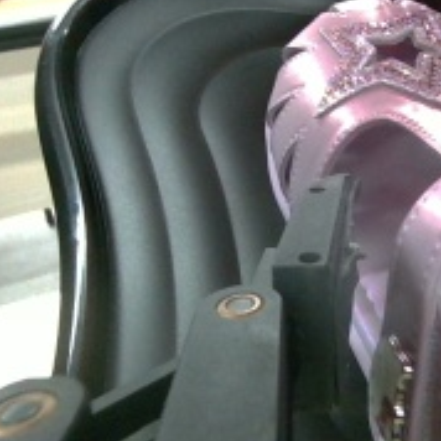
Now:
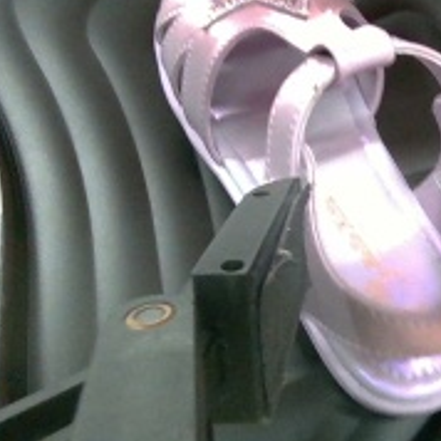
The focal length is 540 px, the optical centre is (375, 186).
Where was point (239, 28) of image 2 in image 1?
[360, 117]
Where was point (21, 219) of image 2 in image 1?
[102, 328]
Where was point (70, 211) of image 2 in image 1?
[156, 322]
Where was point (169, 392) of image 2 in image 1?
on the gripper
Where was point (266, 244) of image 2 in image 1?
on the gripper
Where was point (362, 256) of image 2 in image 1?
out of view
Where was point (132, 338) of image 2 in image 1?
on the gripper
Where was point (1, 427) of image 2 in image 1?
on the gripper
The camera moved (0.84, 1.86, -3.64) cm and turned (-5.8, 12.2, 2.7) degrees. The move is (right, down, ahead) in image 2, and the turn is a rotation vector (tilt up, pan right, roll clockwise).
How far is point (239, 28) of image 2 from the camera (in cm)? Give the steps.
In image 1: (360, 117)
Lens distortion: small
Without the rotation = (360, 117) rotated by (5.8, -12.2, -2.7) degrees = (236, 61)
Parallax in y = 61 - 28 = 33 px
Pixels from centre = 61 - 186 = -125 px
Depth = (focal length · move down - pixels from centre · move ahead) / parallax = (540 · 1.86 - (-125) · (-3.64)) / 33 = (1004.4 - 455) / 33 = 549.4 / 33 = 16.6 cm
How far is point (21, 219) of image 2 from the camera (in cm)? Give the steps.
In image 1: (102, 328)
Lens distortion: small
Without the rotation = (102, 328) rotated by (5.8, -12.2, -2.7) degrees = (-46, 304)
Parallax in y = 304 - 219 = 85 px
Pixels from centre = 304 - 186 = 118 px
Depth = (focal length · move down - pixels from centre · move ahead) / parallax = (540 · 1.86 - 118 · (-3.64)) / 85 = (1004.4 - (-429.52)) / 85 = 1433.92 / 85 = 16.9 cm
